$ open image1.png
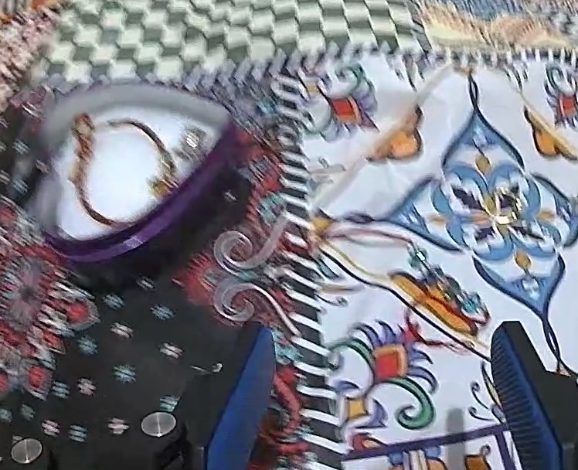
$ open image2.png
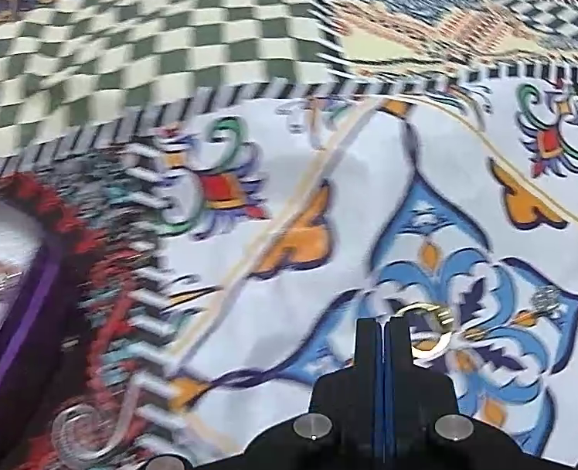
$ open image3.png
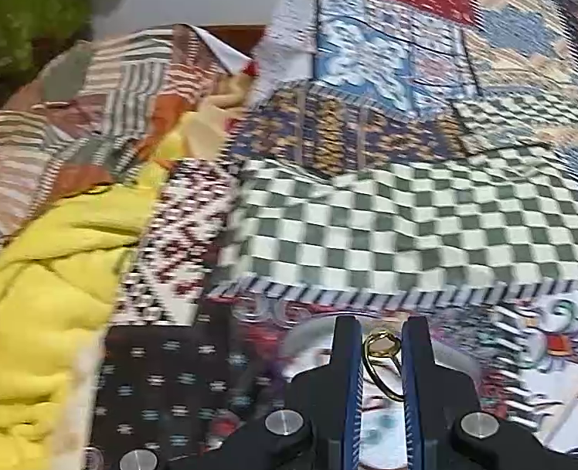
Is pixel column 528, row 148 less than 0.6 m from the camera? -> Yes
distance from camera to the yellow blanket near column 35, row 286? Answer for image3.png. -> 0.346 m, roughly.
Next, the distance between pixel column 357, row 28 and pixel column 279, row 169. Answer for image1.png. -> That's roughly 0.105 m.
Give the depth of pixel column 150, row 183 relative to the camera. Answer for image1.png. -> Estimated at 0.200 m.
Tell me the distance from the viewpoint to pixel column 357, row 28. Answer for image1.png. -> 0.261 m from the camera.
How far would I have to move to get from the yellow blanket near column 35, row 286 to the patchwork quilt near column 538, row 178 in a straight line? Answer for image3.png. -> 0.400 m or so.
